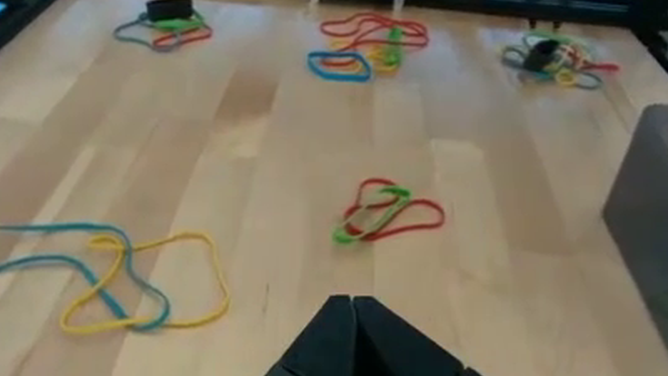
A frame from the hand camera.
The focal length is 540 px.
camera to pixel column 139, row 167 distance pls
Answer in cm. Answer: I'd say 41.0 cm.
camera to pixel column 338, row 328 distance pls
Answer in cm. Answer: I'd say 8.8 cm.
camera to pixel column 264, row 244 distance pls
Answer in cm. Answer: I'd say 36.2 cm.
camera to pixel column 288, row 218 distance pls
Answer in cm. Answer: I'd say 38.6 cm.
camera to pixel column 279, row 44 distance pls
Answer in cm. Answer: I'd say 60.7 cm.
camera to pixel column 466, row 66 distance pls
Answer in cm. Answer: I'd say 60.9 cm.
